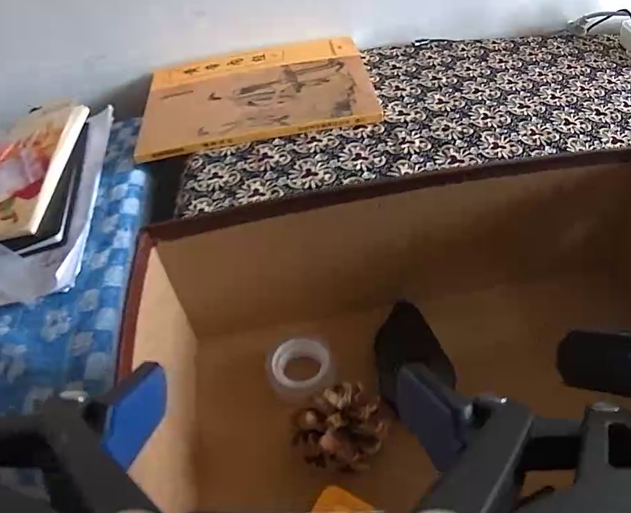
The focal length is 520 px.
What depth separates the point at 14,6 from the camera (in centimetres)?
49.7

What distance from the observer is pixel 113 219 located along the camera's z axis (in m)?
0.455

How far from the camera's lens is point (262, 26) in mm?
576

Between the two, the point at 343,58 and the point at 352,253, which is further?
the point at 343,58

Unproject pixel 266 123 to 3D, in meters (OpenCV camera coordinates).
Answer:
(-0.047, -0.130, 0.493)

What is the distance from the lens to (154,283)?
10.41 inches

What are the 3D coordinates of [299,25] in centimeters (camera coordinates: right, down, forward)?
(-1.7, -27.7, 58.0)

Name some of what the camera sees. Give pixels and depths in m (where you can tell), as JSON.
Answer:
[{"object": "pine cone", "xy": [340, 427], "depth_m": 0.257}, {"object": "brown open box", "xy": [413, 190], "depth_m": 0.275}, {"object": "patterned cloth", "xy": [552, 110], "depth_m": 0.483}, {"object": "clear tape roll", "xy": [301, 368]}, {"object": "yellow book", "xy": [258, 100], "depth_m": 0.520}]

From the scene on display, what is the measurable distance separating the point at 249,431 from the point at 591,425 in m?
0.241

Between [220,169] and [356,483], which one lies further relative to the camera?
[220,169]

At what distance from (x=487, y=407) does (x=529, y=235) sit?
0.241 metres

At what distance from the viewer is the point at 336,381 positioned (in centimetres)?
30.9

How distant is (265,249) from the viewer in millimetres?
289

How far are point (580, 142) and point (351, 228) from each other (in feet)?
0.980

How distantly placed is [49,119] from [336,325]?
16.75 inches

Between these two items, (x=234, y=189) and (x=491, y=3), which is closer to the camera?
(x=234, y=189)

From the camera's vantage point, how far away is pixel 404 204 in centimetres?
28.0

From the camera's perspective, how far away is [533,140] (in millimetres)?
453
